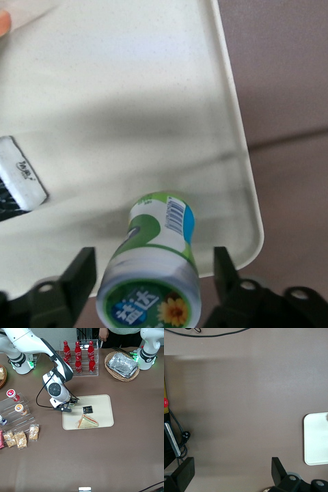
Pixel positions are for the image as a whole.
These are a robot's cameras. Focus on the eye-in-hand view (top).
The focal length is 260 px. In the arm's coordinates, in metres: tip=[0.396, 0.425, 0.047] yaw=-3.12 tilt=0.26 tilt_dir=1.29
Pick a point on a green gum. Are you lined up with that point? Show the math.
Green gum: pixel (152, 266)
Spot straight below the gripper: (156, 255)
Offset right in the image ~ 0.002 m
Offset up in the image ~ 0.015 m, ignoring height (the point only appears below the landing spot because of the viewpoint)
Image right, in the arm's axes = (cos(yaw), sin(yaw)) = (cos(-3.12), sin(-3.12)) = (-1.000, -0.022)
Image up, in the arm's axes = (-sin(yaw), cos(yaw)) = (0.022, -1.000)
Move = offset right * image right + offset up * image up = 0.002 * (-1.000, -0.022) + 0.015 * (0.022, -1.000) = (-0.002, -0.015) m
Target = tip + move = (0.396, 0.425) + (-0.002, -0.015) = (0.394, 0.410) m
Length of the move = sqrt((-0.002)**2 + (-0.015)**2) = 0.015 m
Lined up (within 0.02 m)? 0.015 < 0.02, so yes
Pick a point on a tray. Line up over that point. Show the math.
Tray: pixel (122, 89)
Spot straight below the gripper: (156, 255)
Offset right in the image ~ -0.026 m
Offset up in the image ~ 0.090 m
Image right, in the arm's axes = (cos(yaw), sin(yaw)) = (cos(-3.12), sin(-3.12)) = (-1.000, -0.022)
Image up, in the arm's axes = (-sin(yaw), cos(yaw)) = (0.022, -1.000)
Move = offset right * image right + offset up * image up = -0.026 * (-1.000, -0.022) + 0.090 * (0.022, -1.000) = (0.028, -0.089) m
Target = tip + move = (0.396, 0.425) + (0.028, -0.089) = (0.424, 0.336) m
Length of the move = sqrt(0.028**2 + (-0.089)**2) = 0.093 m
Lined up to begin with (within 0.02 m)? 0.093 >= 0.02, so no
